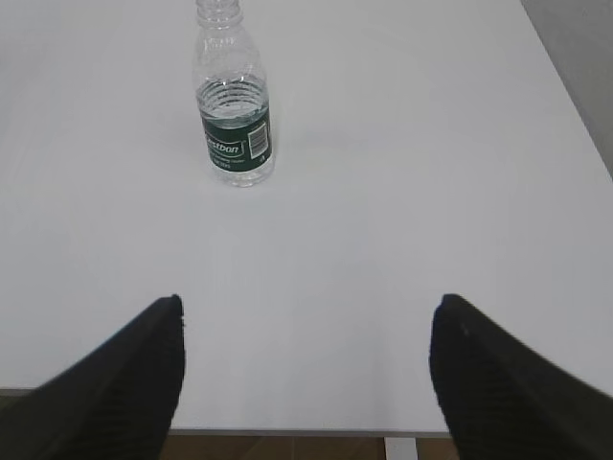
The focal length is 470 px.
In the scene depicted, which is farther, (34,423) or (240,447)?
(240,447)

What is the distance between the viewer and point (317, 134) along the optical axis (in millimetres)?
487

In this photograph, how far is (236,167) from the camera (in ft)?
1.365

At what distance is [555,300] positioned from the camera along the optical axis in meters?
0.371

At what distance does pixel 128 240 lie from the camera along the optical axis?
1.331ft

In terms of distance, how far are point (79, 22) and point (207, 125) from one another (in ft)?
1.159

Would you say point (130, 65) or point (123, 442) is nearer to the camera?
point (123, 442)

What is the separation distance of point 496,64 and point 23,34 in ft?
1.912

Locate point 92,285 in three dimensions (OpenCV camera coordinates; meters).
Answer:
(-0.173, 0.058, 0.378)

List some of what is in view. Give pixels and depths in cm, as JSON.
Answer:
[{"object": "bottle", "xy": [234, 95], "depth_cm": 36.6}]

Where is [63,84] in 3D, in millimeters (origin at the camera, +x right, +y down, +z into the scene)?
(-276, -144, 534)

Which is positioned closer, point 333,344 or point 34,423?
point 34,423

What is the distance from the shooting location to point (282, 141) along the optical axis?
481 mm

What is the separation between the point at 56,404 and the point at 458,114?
49.6cm

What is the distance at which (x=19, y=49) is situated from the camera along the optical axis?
57.4 centimetres

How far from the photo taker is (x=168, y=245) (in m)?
0.403

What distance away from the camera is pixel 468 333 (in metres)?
0.094

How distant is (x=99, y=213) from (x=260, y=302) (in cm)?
17.3
